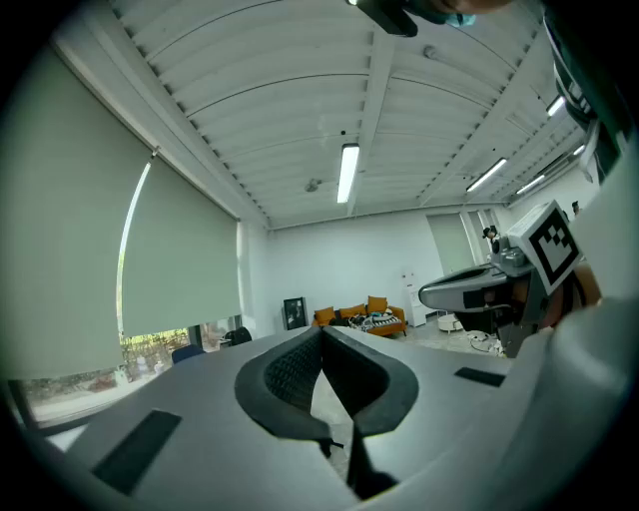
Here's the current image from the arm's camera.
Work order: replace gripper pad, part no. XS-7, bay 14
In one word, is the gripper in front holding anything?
No
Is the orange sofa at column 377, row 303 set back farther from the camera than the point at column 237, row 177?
Yes
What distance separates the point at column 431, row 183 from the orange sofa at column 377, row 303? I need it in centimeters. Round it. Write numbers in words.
Three hundred twenty-six centimetres
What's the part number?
XS-7
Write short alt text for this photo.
A fisheye view past gripper jaws into a white room with large window blinds and an orange sofa.
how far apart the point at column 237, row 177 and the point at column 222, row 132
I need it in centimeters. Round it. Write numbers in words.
Eighty-six centimetres
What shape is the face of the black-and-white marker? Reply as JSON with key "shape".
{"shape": "square"}
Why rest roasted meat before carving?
So it keeps its juices
